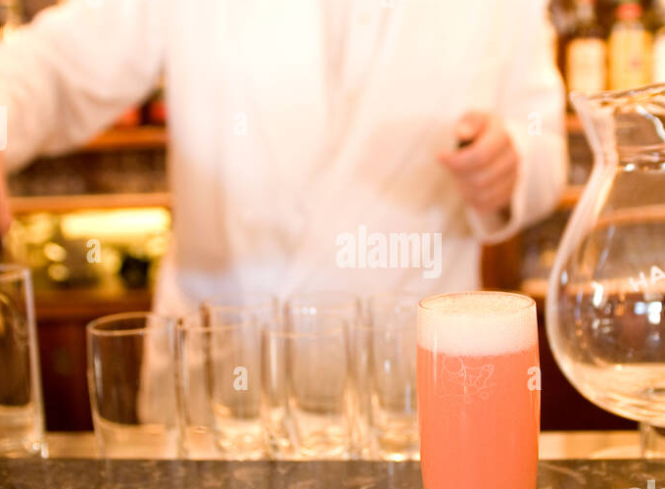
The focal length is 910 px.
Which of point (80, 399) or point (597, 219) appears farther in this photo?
point (80, 399)

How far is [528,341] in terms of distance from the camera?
0.67 metres

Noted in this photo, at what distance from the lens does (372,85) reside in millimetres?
1798

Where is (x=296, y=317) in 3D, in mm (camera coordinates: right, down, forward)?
(-40, 82, 1026)

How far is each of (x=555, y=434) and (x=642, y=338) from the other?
1.27 ft

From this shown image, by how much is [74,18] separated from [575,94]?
1.21 metres

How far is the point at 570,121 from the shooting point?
8.88 ft

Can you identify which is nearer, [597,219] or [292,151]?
[597,219]

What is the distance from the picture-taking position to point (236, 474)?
2.71ft

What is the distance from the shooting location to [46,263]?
310 cm

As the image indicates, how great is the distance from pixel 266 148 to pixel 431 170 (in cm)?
33

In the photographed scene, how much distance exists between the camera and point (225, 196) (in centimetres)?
183

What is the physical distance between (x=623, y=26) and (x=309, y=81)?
1.23 metres

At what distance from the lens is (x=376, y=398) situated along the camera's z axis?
93 centimetres

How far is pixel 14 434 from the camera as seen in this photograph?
104 cm

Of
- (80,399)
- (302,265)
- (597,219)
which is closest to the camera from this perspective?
(597,219)

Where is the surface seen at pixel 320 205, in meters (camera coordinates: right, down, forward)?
(-0.02, -0.08, 1.79)

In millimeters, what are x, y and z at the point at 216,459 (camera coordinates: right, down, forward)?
(-113, 211, 887)

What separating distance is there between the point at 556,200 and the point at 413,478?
1.10m

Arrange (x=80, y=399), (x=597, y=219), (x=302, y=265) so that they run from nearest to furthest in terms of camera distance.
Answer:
(x=597, y=219), (x=302, y=265), (x=80, y=399)

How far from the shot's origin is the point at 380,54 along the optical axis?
180cm

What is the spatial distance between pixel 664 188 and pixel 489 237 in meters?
0.83

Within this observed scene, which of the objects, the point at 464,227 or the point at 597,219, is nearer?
the point at 597,219
